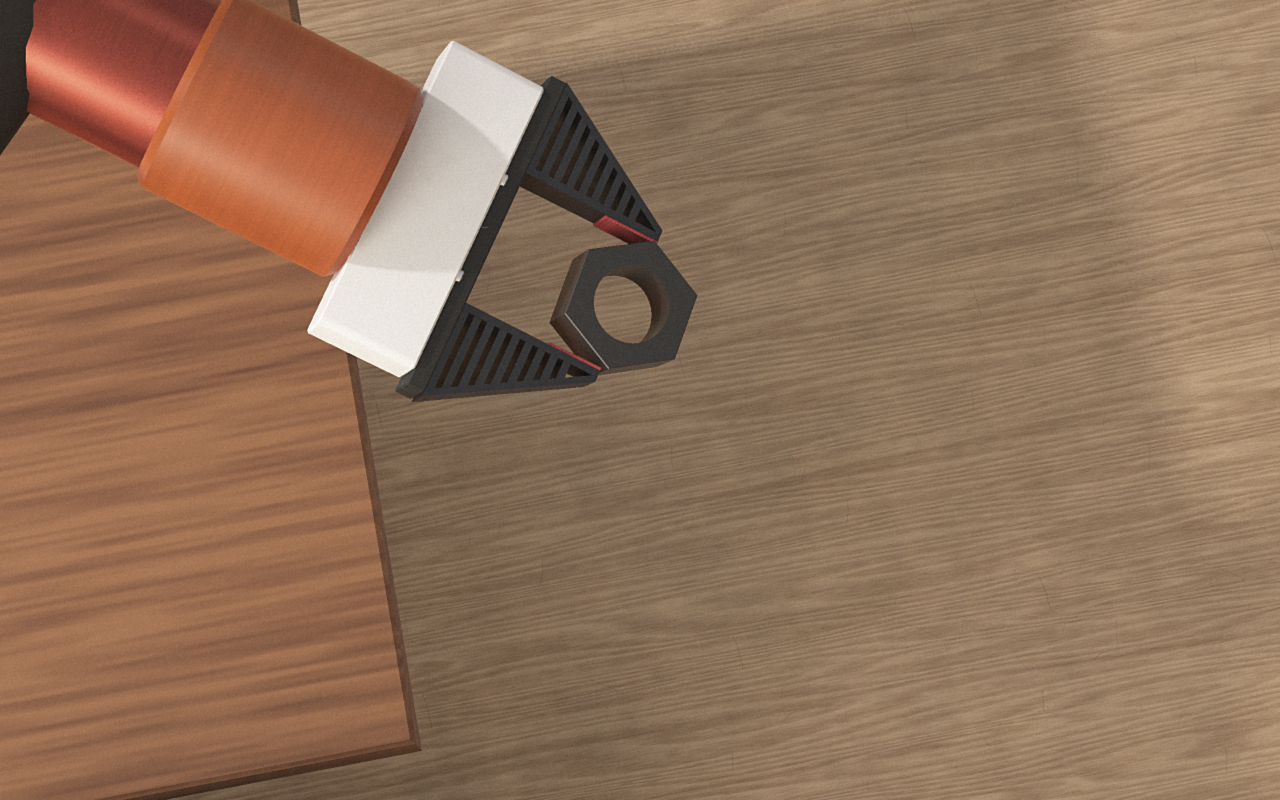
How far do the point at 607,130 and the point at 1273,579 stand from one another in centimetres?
58.5

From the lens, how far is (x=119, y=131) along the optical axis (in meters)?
0.71

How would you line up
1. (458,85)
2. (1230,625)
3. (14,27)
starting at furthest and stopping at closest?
(1230,625), (458,85), (14,27)

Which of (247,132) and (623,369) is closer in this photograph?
(247,132)

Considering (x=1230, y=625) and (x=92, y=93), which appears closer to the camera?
(x=92, y=93)

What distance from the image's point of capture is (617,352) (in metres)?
0.75

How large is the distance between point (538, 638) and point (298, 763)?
69.6cm

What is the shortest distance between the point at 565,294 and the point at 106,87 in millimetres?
156

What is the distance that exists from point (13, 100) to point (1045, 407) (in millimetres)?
1134

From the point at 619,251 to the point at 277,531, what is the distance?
0.32 metres

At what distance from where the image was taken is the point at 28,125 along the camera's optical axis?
3.487ft

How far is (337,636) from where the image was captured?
1.00m

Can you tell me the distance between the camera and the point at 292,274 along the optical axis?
3.426ft

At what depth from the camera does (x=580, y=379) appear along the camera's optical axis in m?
0.75

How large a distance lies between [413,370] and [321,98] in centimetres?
8.7

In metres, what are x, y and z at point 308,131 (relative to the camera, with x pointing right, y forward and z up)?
(-0.098, 0.706, 0.080)

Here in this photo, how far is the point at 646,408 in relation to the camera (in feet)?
5.66

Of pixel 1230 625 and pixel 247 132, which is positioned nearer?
pixel 247 132

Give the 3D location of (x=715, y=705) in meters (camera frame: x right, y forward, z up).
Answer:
(0.053, 1.670, -0.215)

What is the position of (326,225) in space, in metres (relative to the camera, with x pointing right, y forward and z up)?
(-0.094, 0.715, 0.052)

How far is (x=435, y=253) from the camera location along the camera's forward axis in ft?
2.40

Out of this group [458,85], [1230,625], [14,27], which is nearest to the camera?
[14,27]

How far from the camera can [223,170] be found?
70.7cm
